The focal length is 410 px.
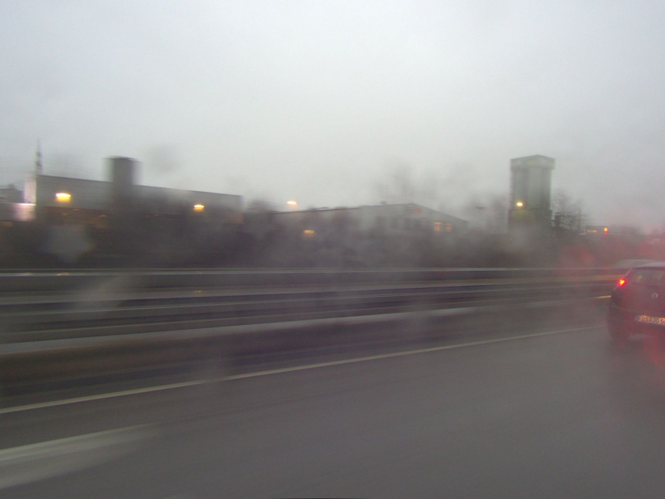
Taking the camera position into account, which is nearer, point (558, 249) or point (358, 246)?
point (358, 246)

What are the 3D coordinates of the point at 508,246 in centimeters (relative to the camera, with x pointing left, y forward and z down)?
(-1350, 3181, -23)

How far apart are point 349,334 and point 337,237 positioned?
1736cm

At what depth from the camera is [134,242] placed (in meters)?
20.9

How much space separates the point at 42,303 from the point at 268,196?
18.3 meters

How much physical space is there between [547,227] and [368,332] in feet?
142

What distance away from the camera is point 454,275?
8.61 m

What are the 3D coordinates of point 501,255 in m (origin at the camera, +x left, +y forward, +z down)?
(-13.06, 31.88, 0.42)

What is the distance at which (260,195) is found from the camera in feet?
84.8

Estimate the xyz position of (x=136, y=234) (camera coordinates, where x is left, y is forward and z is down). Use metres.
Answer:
(8.86, 18.26, -0.65)

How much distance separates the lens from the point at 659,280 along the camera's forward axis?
5954 mm

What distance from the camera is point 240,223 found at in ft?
69.3

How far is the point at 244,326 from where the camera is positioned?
21.4ft

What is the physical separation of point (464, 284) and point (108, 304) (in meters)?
6.97

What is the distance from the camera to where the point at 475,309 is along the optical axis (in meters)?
9.33

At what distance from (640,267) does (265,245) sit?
17.7m

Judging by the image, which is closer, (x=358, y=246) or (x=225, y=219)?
(x=225, y=219)

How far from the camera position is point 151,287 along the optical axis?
5.45 metres

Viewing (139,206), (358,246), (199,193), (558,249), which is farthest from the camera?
(199,193)

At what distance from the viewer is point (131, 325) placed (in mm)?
5118

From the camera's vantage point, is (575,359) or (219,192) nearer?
(575,359)

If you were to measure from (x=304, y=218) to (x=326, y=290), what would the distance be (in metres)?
15.5

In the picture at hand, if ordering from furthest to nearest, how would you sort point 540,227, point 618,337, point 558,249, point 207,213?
point 540,227
point 558,249
point 207,213
point 618,337
